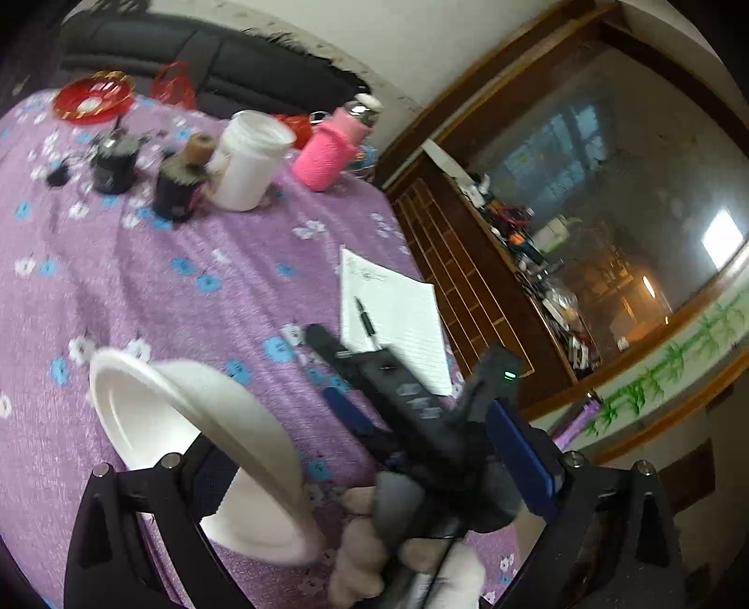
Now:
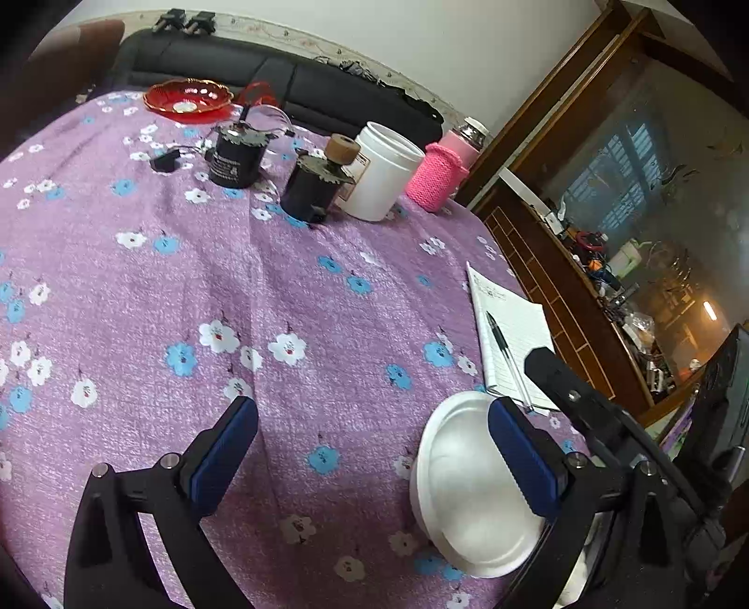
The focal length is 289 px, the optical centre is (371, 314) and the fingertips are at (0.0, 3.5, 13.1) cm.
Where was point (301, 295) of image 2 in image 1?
[151, 301]
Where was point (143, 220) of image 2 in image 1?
[34, 244]
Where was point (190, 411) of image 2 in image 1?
[68, 413]
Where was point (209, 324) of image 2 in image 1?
[75, 340]
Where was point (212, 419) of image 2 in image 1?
[79, 419]
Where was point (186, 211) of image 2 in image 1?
[67, 228]
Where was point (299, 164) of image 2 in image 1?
[160, 168]
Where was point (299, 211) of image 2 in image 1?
[165, 212]
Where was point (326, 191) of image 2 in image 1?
[184, 192]
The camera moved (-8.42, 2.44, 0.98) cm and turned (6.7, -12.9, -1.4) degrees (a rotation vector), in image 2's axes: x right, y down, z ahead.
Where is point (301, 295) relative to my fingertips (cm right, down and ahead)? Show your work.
Match in image 1: (151, 301)
Lens distortion: too large to triangulate
Estimated depth ≈ 22.1 cm
Right of the camera = (x − centre x) × depth ÷ focal length = (301 − 371) × 22.1 ÷ 289 = -5.4 cm
Down from the camera = (y − centre y) × depth ÷ focal length = (295 − 314) × 22.1 ÷ 289 = -1.5 cm
Offset = (right, down, depth) − fingertips = (-5.4, -1.5, 22.1) − (0.0, 3.5, 13.1) = (-5.4, -5.0, 9.0) cm
Would closing now pinch that exact spot? no
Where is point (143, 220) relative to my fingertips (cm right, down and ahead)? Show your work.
Match in image 1: (34, 244)
Lens distortion: too large to triangulate
Estimated depth ≈ 17.4 cm
Right of the camera ≈ -18.8 cm
Down from the camera ≈ -7.8 cm
Offset = (right, down, depth) − fingertips = (-18.8, -7.8, 17.4) − (0.0, 3.5, 13.1) = (-18.8, -11.3, 4.3) cm
Would closing now pinch that exact spot? no
